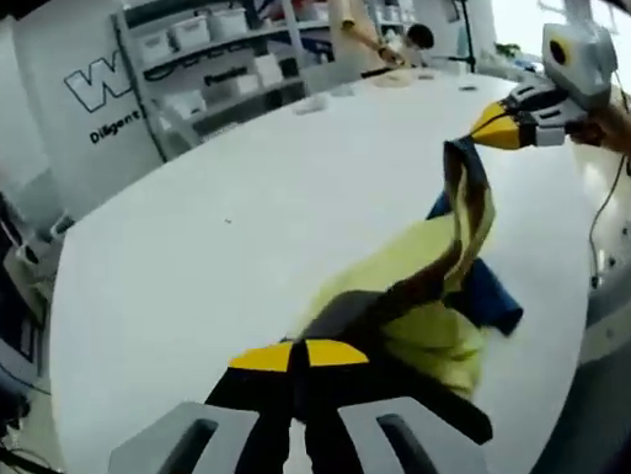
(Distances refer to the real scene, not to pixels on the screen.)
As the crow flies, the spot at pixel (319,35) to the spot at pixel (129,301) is 3.577 metres.
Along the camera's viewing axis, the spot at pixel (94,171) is 1.681 metres out.
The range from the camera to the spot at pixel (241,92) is 2.029 metres.
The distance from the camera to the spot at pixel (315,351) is 0.096 metres.
